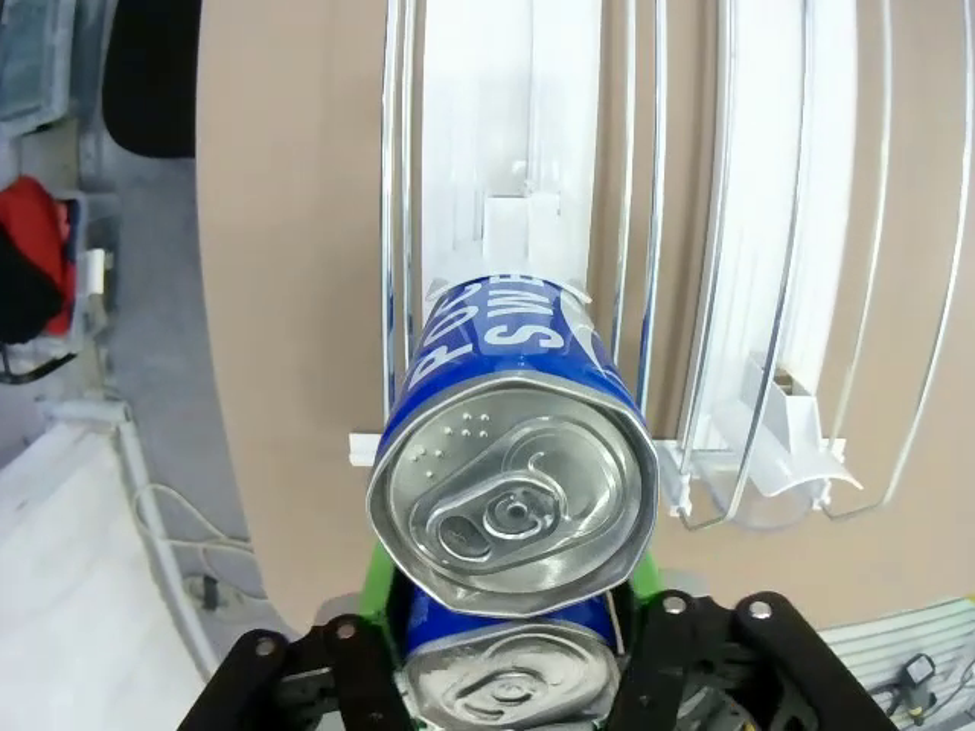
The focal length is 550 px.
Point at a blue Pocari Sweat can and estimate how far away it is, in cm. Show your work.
Location: (512, 486)
Edges: (394, 410), (657, 498)
Apparent span = √((657 − 394)² + (498 − 410)²) = 277 px
Physical span ≈ 4.7 cm
Distance = focal length × physical span ÷ apparent span = 550 × 4.7 ÷ 277 = 9.3 cm
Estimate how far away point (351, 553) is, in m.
0.279
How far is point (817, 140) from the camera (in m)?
0.188
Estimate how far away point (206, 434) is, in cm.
128.1
